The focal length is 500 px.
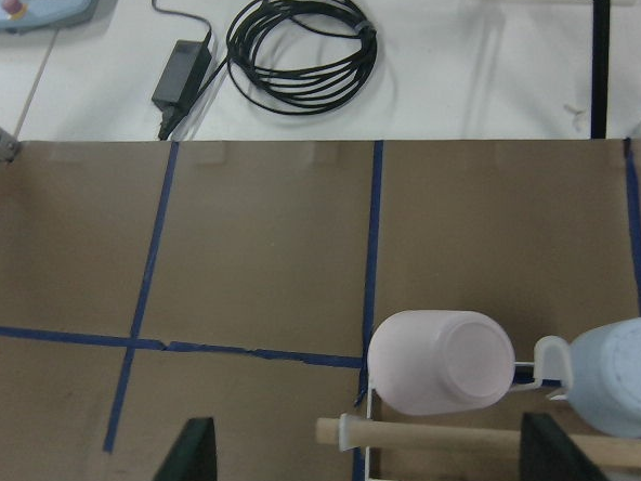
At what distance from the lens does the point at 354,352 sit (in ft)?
1.521

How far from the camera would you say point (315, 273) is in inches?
19.65

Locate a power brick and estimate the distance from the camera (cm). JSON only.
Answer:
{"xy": [180, 89], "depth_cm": 68.2}

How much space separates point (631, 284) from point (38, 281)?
23.52 inches

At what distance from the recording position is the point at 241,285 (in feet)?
1.673

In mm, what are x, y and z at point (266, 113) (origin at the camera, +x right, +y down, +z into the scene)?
(-72, -170, 678)

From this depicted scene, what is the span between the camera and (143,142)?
0.600 meters

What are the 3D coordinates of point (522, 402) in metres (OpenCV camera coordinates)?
(0.171, 0.137, 0.423)

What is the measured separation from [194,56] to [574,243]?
0.537 m

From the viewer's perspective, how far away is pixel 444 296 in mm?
466

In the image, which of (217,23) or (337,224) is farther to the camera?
(217,23)

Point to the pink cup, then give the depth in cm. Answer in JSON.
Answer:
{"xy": [445, 360], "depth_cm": 29.6}

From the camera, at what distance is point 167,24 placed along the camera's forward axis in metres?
0.776

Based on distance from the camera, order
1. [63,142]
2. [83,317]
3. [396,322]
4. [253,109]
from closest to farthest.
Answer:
[396,322] → [83,317] → [63,142] → [253,109]

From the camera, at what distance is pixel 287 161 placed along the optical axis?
551 millimetres

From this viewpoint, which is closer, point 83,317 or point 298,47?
point 83,317

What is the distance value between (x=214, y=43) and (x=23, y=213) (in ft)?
1.156

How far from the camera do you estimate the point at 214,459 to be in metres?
0.147

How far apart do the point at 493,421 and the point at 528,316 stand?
97 millimetres
